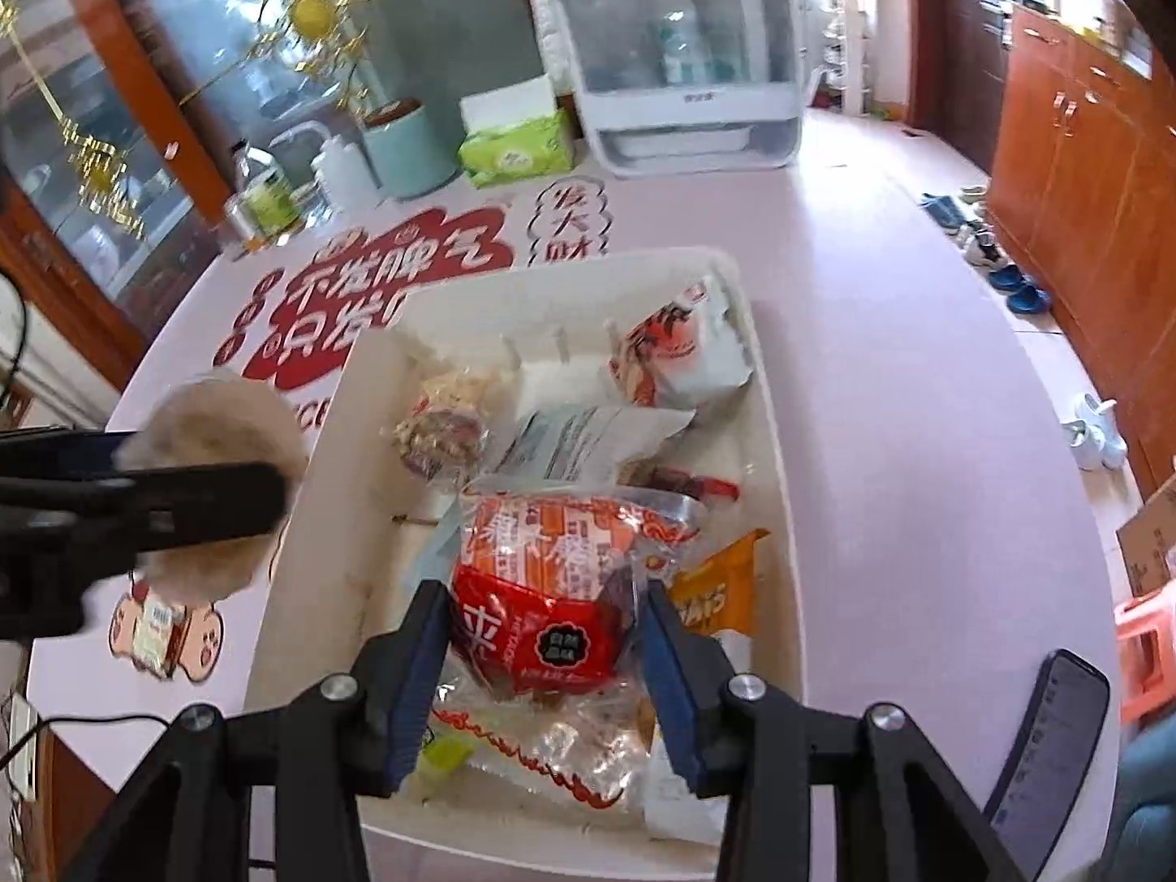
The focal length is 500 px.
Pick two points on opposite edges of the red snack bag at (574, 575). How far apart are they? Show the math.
Actual size ≈ 4.7 cm
Opposite edges: (573, 491), (576, 691)
Size in pixels = √((576 - 573)² + (691 - 491)²) = 200 px
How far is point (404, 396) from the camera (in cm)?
34.8
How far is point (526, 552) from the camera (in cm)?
10.6
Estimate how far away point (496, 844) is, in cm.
15.1
